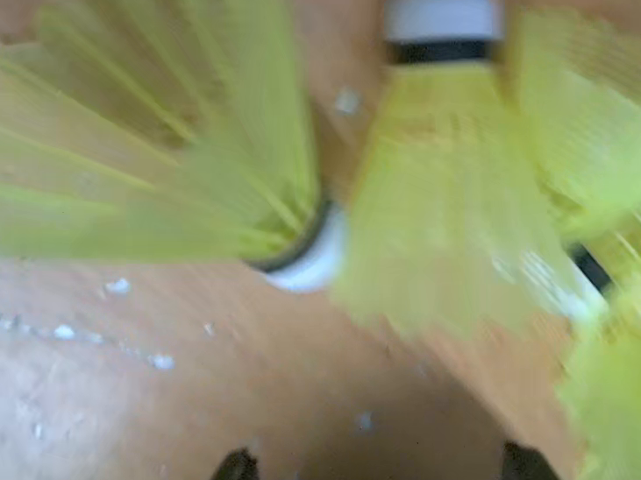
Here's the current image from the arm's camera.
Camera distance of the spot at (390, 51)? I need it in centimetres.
15.1 cm
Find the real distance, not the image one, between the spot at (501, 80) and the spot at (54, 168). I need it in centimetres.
11.9 cm
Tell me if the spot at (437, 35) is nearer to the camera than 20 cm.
yes
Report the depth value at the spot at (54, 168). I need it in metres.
0.135 m
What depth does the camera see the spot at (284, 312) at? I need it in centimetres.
18.0 cm
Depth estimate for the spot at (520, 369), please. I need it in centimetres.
24.5 cm
